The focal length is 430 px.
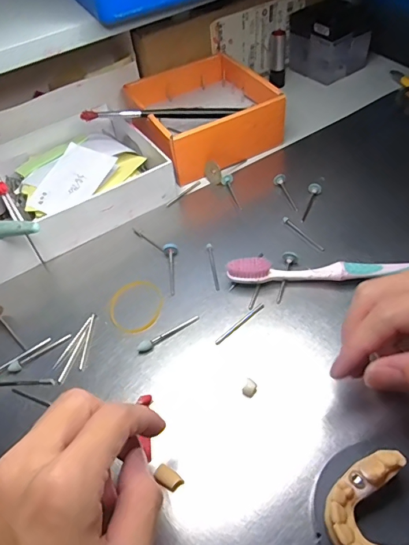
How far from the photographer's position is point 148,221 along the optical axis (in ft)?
1.216

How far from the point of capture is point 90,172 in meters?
0.373

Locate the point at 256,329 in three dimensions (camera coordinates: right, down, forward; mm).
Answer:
(35, 39, 290)

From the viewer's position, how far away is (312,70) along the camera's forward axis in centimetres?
50.2

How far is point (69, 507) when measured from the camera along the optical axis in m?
0.146

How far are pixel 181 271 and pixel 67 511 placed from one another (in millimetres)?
203

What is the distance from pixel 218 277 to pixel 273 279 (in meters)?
0.042

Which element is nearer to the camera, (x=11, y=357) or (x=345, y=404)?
(x=345, y=404)

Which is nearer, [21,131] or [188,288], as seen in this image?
[188,288]

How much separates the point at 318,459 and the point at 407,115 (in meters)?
0.340

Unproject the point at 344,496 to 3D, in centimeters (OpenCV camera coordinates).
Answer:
(6.4, 10.2, 19.4)

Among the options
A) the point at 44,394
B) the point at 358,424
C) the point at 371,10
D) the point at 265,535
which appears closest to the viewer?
the point at 265,535

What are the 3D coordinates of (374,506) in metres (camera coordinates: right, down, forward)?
(0.084, 0.117, 0.212)

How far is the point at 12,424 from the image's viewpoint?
0.262 metres

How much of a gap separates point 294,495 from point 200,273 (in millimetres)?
162

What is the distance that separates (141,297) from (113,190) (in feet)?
0.316

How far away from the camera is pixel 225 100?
0.446 meters

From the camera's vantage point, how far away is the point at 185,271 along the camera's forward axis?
0.328 metres

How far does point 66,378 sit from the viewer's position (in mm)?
279

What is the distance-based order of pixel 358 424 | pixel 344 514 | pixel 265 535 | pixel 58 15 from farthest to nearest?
pixel 58 15 > pixel 358 424 > pixel 265 535 > pixel 344 514

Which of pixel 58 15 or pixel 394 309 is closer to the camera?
pixel 394 309

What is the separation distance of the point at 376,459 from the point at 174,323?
0.490 feet

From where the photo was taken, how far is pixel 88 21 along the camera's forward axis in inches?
12.55
